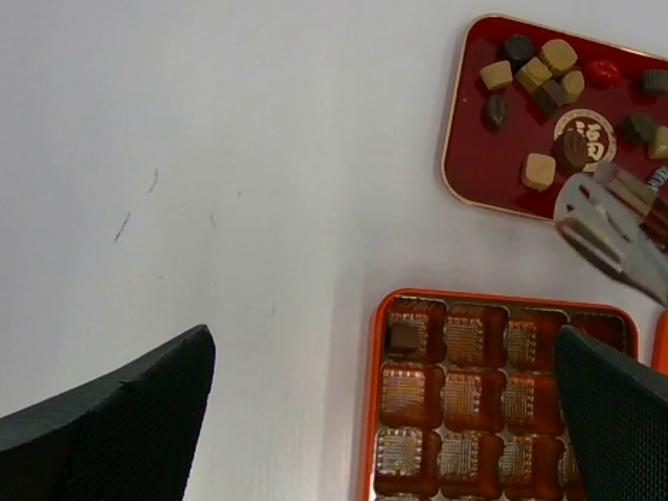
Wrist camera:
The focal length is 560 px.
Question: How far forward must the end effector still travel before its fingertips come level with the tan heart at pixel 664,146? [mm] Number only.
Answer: 294

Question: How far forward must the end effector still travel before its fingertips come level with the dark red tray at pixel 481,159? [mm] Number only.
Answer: 277

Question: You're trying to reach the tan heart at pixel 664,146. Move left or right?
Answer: right

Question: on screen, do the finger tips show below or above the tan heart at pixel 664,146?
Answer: below

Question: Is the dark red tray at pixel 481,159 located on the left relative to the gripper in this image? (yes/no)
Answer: no

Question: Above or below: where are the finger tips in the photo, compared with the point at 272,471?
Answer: above

